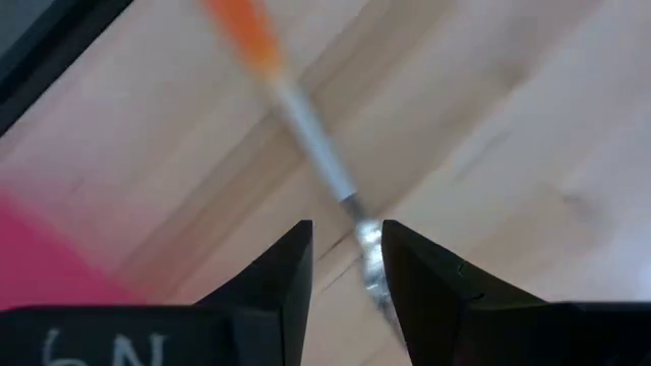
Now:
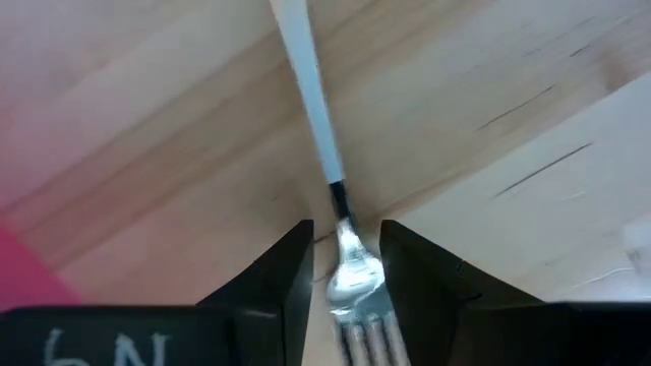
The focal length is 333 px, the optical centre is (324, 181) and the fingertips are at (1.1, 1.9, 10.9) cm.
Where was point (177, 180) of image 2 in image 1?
[234, 217]
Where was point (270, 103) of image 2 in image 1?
[286, 150]
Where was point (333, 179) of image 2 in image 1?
[344, 195]
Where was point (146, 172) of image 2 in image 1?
[214, 215]
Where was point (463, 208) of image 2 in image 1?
[438, 193]
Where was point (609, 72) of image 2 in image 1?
[519, 65]
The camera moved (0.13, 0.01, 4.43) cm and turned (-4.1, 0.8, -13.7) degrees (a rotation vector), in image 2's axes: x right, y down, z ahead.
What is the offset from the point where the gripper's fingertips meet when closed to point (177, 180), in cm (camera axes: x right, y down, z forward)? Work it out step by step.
Match in image 1: (234, 217)
Lens distortion: small
With the camera's turn undone = (234, 217) rotated by (4.1, -0.8, 13.7) degrees = (226, 170)
Disparity in x = 226 - 177 = 49 px
Pixels from centre = 226 - 324 = -98 px
Depth = (focal length * move right - pixels from centre * move ahead) / disparity = (333 * 0.13 - (-98) * 4.43) / 49 = (43.29 - (-434.14)) / 49 = 477.43 / 49 = 9.7 cm
Right of the camera = (x - centre x) * depth / focal length = (177 - 324) * 9.7 / 333 = -4.3 cm
Down from the camera = (y - centre y) * depth / focal length = (180 - 181) * 9.7 / 333 = 0.0 cm
Offset = (right, down, depth) - fingertips = (-4.3, 0.0, 9.7) - (1.1, 1.9, 10.9) = (-5.4, -1.9, -1.2) cm
Between the fingers? no
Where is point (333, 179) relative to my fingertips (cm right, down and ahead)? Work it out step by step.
Match in image 1: (344, 195)
Lens distortion: small
With the camera's turn undone = (344, 195) rotated by (4.1, -0.8, 13.7) degrees = (338, 175)
Disparity in x = 338 - 333 = 5 px, too small to triangulate
Depth by eye ≈ 10.7 cm
Right of the camera = (x - centre x) * depth / focal length = (333 - 324) * 10.7 / 333 = 0.3 cm
Down from the camera = (y - centre y) * depth / focal length = (179 - 181) * 10.7 / 333 = -0.1 cm
Offset = (right, down, depth) - fingertips = (0.3, -0.1, 10.7) - (1.1, 1.9, 10.9) = (-0.8, -2.0, -0.2) cm
Between the fingers? no
